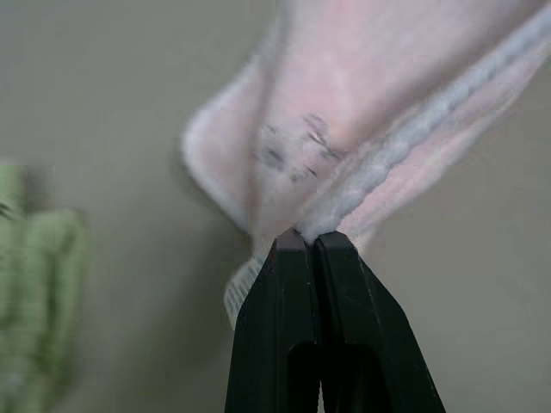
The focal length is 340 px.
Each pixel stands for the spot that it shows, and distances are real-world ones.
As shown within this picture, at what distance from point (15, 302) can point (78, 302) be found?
0.03 metres

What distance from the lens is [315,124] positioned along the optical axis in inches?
6.55

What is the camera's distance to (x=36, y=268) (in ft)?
0.61

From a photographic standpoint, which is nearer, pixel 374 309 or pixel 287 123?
pixel 374 309

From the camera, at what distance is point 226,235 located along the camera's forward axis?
188 mm

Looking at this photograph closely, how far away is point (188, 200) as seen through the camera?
0.669 feet

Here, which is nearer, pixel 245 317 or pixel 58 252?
pixel 245 317

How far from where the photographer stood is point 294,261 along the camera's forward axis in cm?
7.3

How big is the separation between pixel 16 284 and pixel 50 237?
37 millimetres

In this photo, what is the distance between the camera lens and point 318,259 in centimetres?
7.7

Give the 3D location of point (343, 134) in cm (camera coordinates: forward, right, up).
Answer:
(16.1, 3.2, 3.5)

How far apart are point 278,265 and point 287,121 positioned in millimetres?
112

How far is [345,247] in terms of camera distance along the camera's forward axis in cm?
7.7

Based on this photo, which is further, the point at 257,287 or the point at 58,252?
the point at 58,252

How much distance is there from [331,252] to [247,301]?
2.1 cm

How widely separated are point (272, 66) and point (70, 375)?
0.20 m

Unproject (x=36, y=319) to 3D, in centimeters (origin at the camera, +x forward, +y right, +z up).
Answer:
(17.8, -12.6, -5.9)

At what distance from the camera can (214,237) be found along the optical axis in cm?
18.9

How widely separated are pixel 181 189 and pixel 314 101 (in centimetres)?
9.5

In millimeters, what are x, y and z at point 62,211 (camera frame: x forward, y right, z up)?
(215, -136, -2)

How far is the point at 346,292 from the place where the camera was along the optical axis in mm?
66
